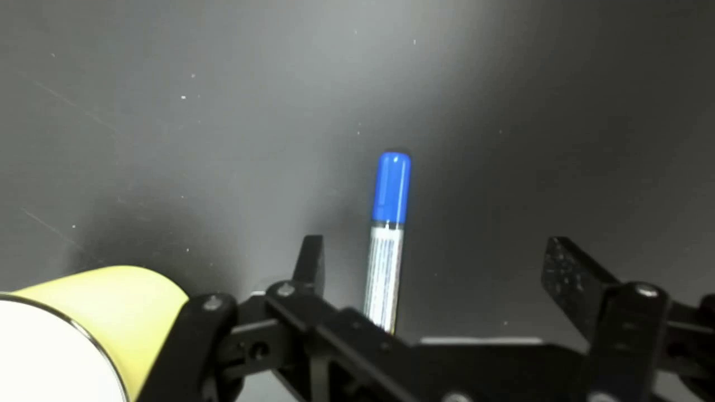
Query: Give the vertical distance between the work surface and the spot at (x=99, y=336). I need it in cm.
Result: It's 8.2 cm up.
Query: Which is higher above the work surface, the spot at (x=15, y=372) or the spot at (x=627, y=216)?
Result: It's the spot at (x=15, y=372).
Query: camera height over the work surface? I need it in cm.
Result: It's 22.7 cm up.
